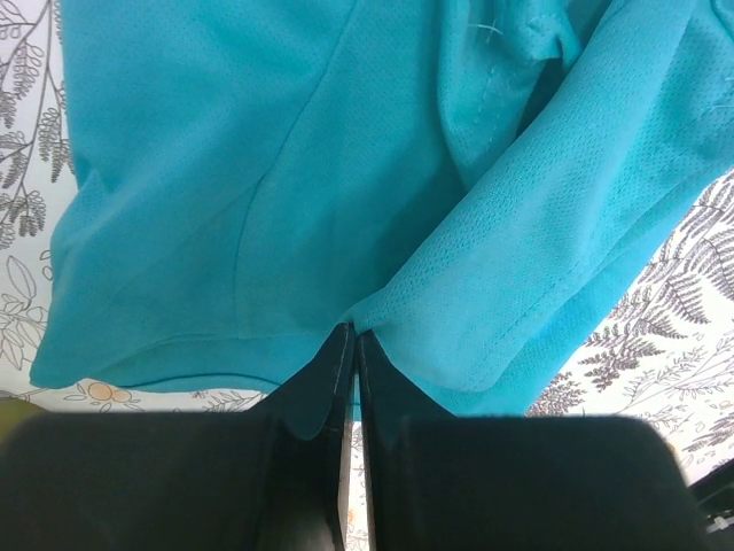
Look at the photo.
Q1. For this image, is pixel x=124, y=170 less than 21cm away from the camera? Answer yes or no.
A1. Yes.

Q2. ok so pixel x=203, y=366 and pixel x=71, y=307, which one is further away from the camera in this shot
A2. Pixel x=203, y=366.

Q3. What distance is there between pixel x=71, y=307 and pixel x=709, y=412?
A3. 35cm.

